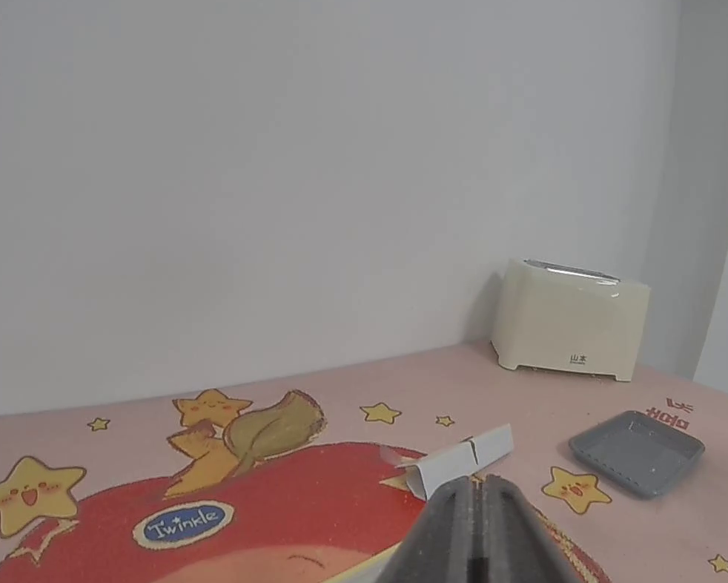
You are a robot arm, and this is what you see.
the point at [353, 62] or the point at [350, 486] farther away = point at [353, 62]
the point at [355, 223] or the point at [715, 212] farther away = point at [715, 212]
the point at [577, 419] or the point at [657, 149] farther away = point at [657, 149]
